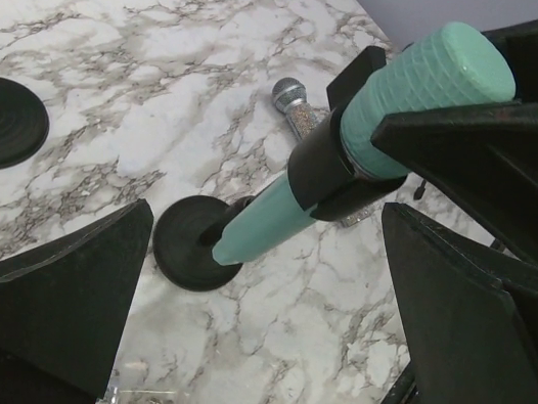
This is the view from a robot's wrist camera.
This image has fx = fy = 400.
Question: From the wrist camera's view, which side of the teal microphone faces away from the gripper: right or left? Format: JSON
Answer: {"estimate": "right"}

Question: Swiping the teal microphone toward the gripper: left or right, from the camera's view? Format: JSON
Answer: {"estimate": "left"}

